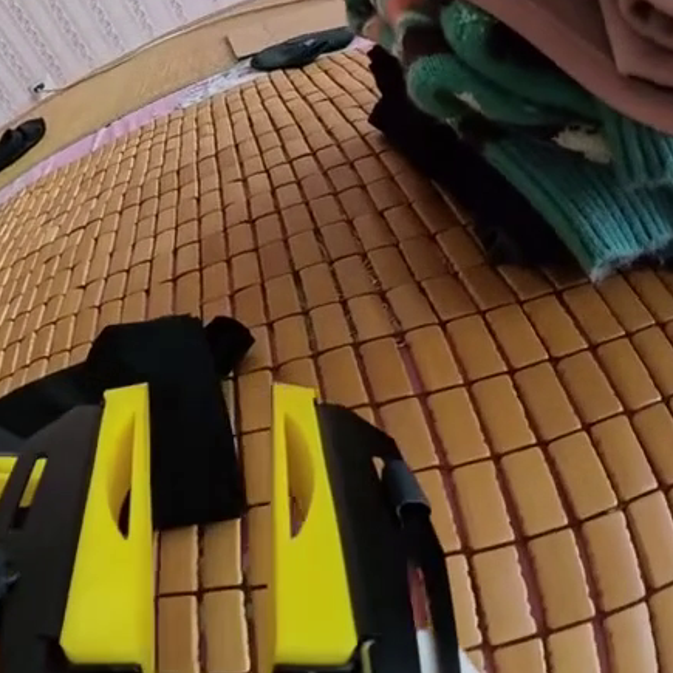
[request] Compute the depth of pixel 208,195 in camera coordinates.
A. 23.7 centimetres
B. 41.7 centimetres
[reply] B.
[request] Is pixel 585,334 nearer than 50 centimetres to the camera or not?
A. Yes
B. No
[reply] A.
[request] What distance separates pixel 567,259 from the camera?
A. 26.4 centimetres
B. 12.6 centimetres
C. 55.0 centimetres
[reply] A.
[request] Distance of pixel 51,34 from camera < 200 centimetres?
A. Yes
B. No
[reply] A.
[request] What's the z-distance of pixel 407,107 from the camera?
A. 22.7 centimetres
B. 34.5 centimetres
[reply] B.
[request] Depth of pixel 37,25 from the viewer?
A. 53.6 centimetres
B. 113.1 centimetres
[reply] B.
